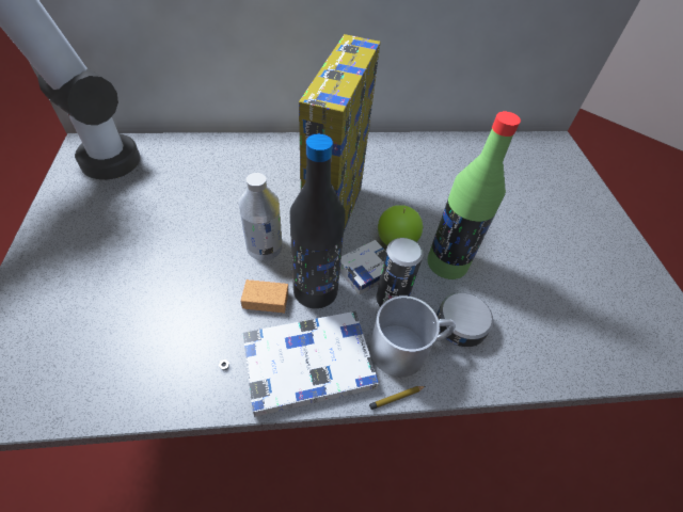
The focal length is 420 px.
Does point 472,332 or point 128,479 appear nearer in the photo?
point 472,332

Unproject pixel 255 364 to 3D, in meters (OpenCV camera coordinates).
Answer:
(-0.123, 0.156, 0.608)

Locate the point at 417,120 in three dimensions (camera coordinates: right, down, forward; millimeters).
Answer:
(184, -327, 1017)

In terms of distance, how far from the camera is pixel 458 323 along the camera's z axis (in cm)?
65.4

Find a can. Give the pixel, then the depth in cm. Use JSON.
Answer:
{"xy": [466, 319], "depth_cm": 66.0}

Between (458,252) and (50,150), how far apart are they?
240.1 centimetres

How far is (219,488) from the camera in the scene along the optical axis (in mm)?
1315

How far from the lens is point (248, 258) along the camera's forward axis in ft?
2.467

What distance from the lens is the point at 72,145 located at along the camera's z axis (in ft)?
3.000

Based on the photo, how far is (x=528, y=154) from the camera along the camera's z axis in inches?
39.25

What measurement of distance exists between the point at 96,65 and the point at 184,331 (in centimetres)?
58.7

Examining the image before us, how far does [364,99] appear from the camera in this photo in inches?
25.40

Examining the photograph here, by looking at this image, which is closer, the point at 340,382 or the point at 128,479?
the point at 340,382

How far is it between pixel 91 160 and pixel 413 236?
64.7 centimetres

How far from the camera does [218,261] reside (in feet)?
2.439

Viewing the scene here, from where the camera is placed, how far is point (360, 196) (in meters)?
0.870

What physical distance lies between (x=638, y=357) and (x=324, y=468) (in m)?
1.017

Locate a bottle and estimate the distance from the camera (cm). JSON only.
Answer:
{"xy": [260, 219], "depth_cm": 67.0}

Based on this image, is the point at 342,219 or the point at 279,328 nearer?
the point at 342,219

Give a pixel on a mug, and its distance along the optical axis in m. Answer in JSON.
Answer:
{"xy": [406, 332], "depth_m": 0.674}
